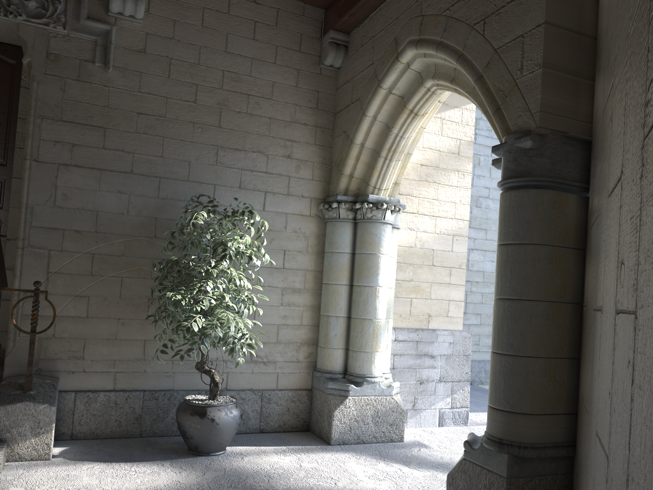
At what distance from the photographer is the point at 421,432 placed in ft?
14.4

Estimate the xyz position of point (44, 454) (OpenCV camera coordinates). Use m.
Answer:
(-1.55, 1.01, 3.11)

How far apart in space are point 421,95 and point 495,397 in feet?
6.57

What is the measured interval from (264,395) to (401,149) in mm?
1974

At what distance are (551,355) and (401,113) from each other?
6.45 ft

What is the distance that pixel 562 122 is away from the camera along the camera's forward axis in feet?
7.80

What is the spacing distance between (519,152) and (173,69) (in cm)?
249

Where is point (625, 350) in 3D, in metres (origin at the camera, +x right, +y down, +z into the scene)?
(0.61, 0.16, 1.15)

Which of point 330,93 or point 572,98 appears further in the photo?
point 330,93

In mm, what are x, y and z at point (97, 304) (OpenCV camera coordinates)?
(-1464, 213, 3607)

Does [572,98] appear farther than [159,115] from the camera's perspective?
No

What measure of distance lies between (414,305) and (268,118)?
184cm

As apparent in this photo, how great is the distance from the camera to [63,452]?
328 cm

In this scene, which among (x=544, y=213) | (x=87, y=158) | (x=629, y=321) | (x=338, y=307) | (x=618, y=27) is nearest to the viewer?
(x=629, y=321)

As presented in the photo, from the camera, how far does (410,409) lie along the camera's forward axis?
450 cm

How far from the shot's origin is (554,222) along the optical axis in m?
2.35

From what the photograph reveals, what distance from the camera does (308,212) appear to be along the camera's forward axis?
13.8 ft

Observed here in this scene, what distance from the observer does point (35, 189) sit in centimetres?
347

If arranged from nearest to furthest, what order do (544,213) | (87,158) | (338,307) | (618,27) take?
(618,27) → (544,213) → (87,158) → (338,307)

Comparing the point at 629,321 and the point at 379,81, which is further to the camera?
the point at 379,81

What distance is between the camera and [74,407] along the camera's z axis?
3.53m

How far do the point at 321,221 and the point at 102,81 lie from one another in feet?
5.72

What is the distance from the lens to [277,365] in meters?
4.09
